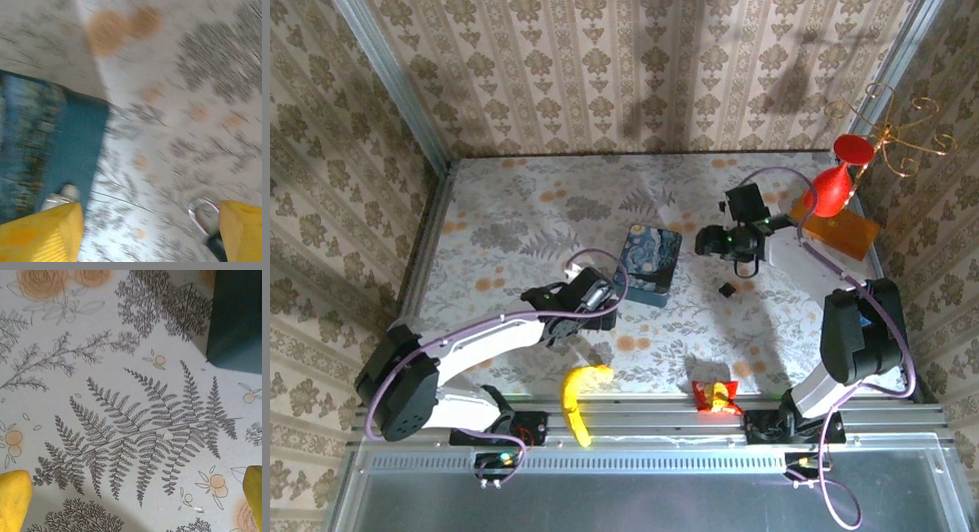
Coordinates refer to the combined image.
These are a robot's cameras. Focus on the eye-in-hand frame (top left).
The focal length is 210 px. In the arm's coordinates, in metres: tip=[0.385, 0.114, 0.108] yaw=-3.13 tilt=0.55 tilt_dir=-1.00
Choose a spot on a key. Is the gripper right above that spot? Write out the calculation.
Key: at (201, 210)
Where the gripper would land: (184, 173)
Error right in the image ≈ 0.015 m
Error up in the image ≈ -0.032 m
Image right, in the arm's axes = (cos(yaw), sin(yaw)) = (cos(-3.13), sin(-3.13)) = (-1.000, -0.012)
Image up, in the arm's axes = (-sin(yaw), cos(yaw)) = (0.012, -1.000)
Move = error right × image right + error up × image up = 0.015 × (-1.000, -0.012) + (-0.032) × (0.012, -1.000) = (-0.015, 0.032) m
Target = tip + move = (0.385, 0.114) + (-0.015, 0.032) = (0.370, 0.146) m
Distance to move = √((-0.015)² + 0.032²) = 0.035 m
Lined up (within 0.02 m)? 0.035 ≥ 0.02, so no
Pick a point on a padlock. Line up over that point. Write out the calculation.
Padlock: at (218, 247)
Where the gripper would land: (184, 173)
Error right in the image ≈ 0.028 m
Error up in the image ≈ -0.059 m
Image right, in the arm's axes = (cos(yaw), sin(yaw)) = (cos(-3.13), sin(-3.13)) = (-1.000, -0.012)
Image up, in the arm's axes = (-sin(yaw), cos(yaw)) = (0.012, -1.000)
Move = error right × image right + error up × image up = 0.028 × (-1.000, -0.012) + (-0.059) × (0.012, -1.000) = (-0.029, 0.059) m
Target = tip + move = (0.385, 0.114) + (-0.029, 0.059) = (0.356, 0.173) m
Distance to move = √((-0.029)² + 0.059²) = 0.066 m
Lined up before moving (within 0.02 m)? 0.066 ≥ 0.02, so no
